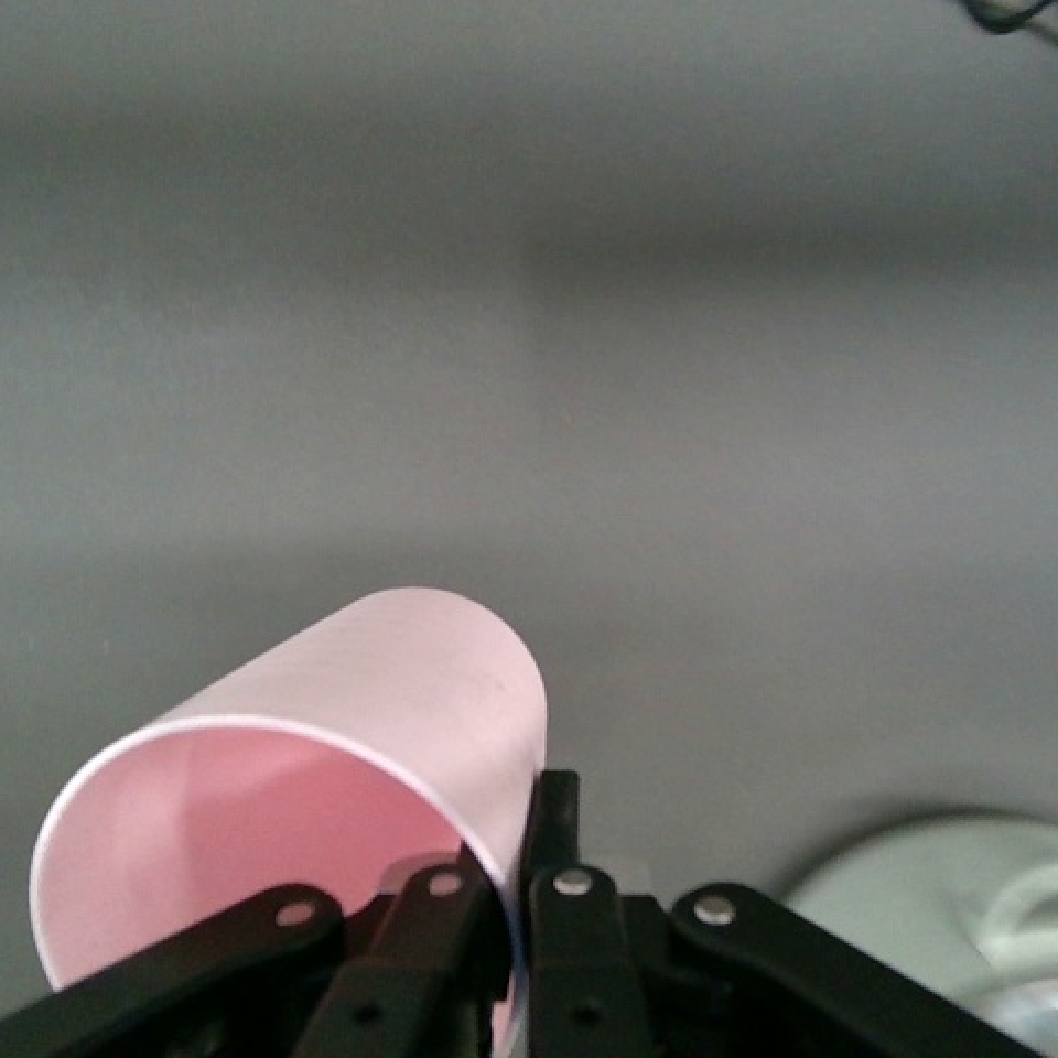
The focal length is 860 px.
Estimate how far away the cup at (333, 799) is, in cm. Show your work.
Real size: about 7.5 cm
Edge pixels: (85, 766), (526, 825)
Size in pixels = sqrt((526 - 85)^2 + (825 - 766)^2) = 445 px
Distance = focal length * real size / size in pixels = 860 * 7.5 / 445 = 14.5 cm
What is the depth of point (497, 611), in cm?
44.0
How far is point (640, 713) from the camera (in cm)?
44.8
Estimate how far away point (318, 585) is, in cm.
44.2
